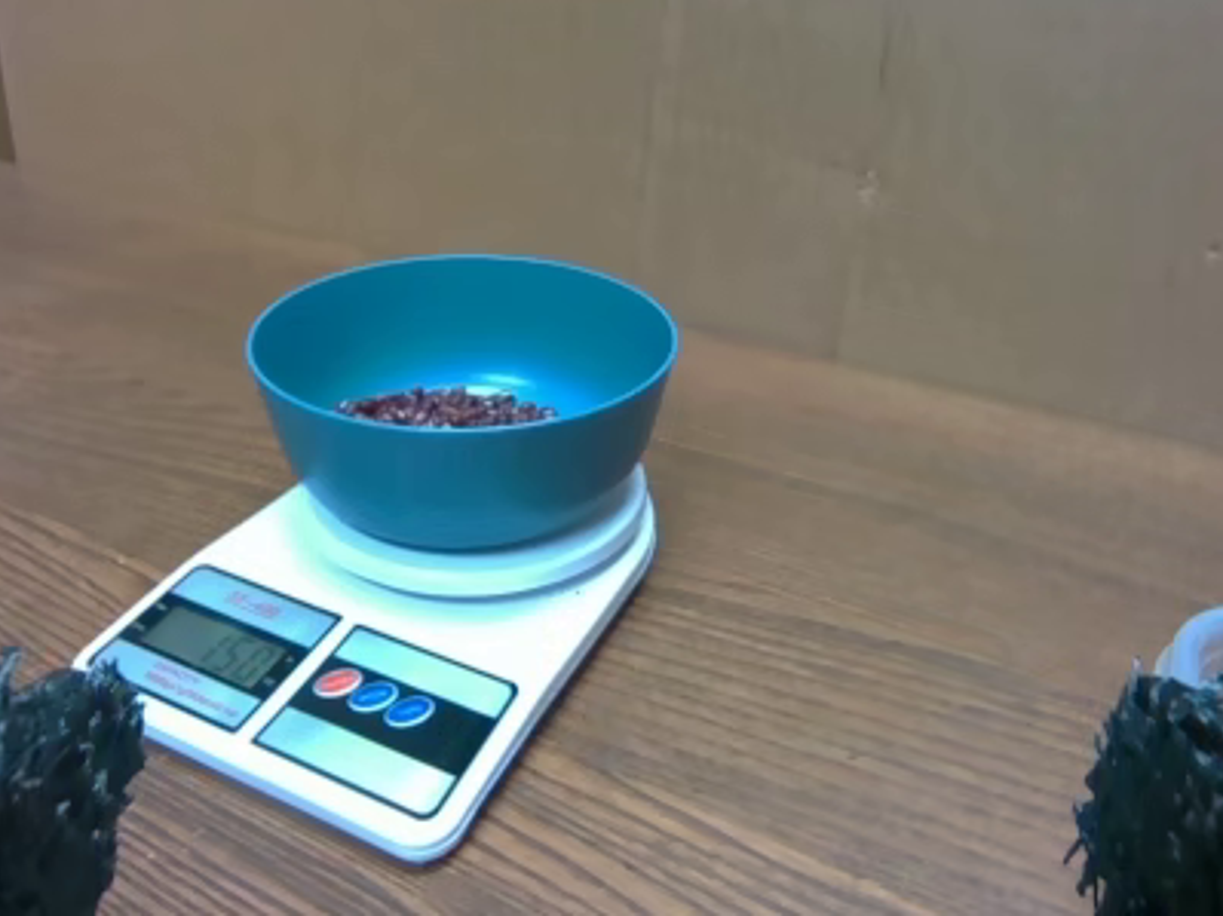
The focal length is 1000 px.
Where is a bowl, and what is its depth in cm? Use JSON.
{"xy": [528, 329], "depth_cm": 47.2}
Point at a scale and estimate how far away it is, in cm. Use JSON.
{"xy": [344, 666], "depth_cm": 33.7}
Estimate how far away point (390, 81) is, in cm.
72.9
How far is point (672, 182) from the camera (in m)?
0.66
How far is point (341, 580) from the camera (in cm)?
37.2
